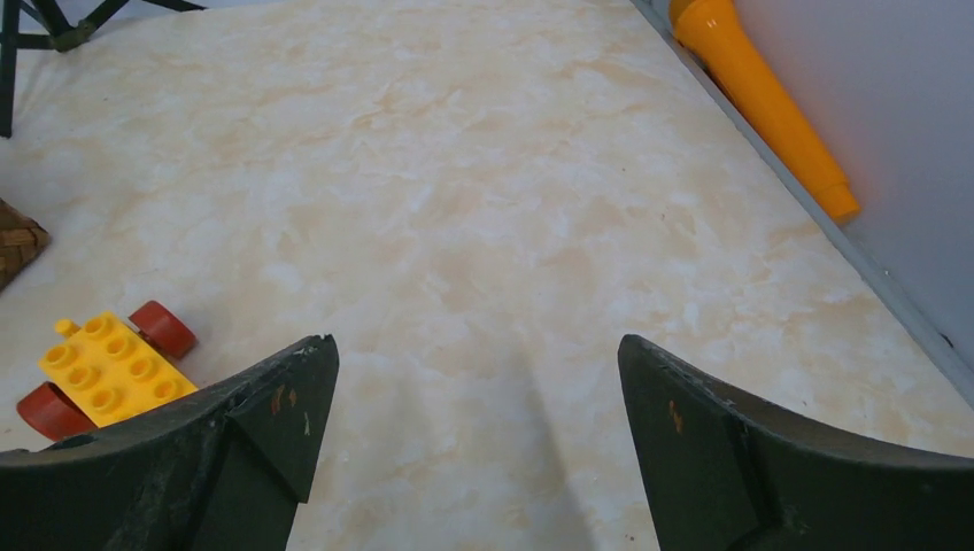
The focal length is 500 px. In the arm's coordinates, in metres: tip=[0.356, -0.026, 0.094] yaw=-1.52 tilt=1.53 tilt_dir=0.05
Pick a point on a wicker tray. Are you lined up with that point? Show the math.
Wicker tray: at (25, 238)
Spot straight below the gripper: (481, 441)
Gap right in the image ≈ -0.235 m
Gap up in the image ≈ 0.098 m
Image right, in the arm's axes = (cos(yaw), sin(yaw)) = (cos(-1.52), sin(-1.52)) = (0.051, -0.999)
Image up, in the arm's axes = (-sin(yaw), cos(yaw)) = (0.999, 0.051)
Move = gap right · image right + gap up · image up = -0.235 · (0.051, -0.999) + 0.098 · (0.999, 0.051) = (0.086, 0.240) m
Goal = tip + move = (0.356, -0.026) + (0.086, 0.240) = (0.442, 0.214) m
Distance to move = √(0.086² + 0.240²) = 0.255 m
Lined up (within 0.02 m)? 0.255 ≥ 0.02, so no
